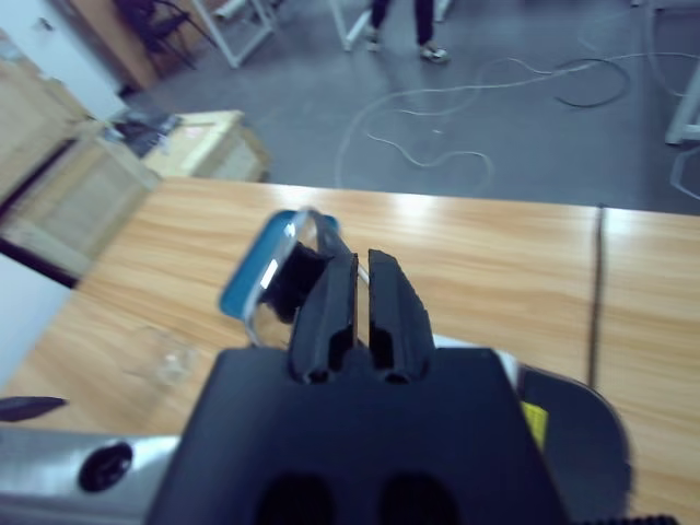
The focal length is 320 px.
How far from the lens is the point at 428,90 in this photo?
2.047m

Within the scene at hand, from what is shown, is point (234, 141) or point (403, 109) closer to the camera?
point (234, 141)

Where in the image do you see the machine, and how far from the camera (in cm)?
(569, 427), 20.9 cm

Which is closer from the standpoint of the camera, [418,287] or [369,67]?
[418,287]

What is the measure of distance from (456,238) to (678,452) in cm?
35.0

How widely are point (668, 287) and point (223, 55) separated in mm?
4330

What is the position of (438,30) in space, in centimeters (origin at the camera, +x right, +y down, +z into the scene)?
(59.1, -184.2, 240.4)

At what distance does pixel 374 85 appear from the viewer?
88.98 inches

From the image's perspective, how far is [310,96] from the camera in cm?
245.3

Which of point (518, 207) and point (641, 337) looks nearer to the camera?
point (641, 337)

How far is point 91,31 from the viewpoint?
303.7cm

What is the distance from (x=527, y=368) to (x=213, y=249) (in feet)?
2.044

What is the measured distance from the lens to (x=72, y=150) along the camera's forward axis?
1201 millimetres

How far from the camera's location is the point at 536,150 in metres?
1.540

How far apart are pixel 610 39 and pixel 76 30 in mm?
4522

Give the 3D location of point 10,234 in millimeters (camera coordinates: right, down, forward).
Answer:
(-1217, -148, 1093)

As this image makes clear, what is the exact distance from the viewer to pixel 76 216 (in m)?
1.250

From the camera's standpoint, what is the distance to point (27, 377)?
65.0cm
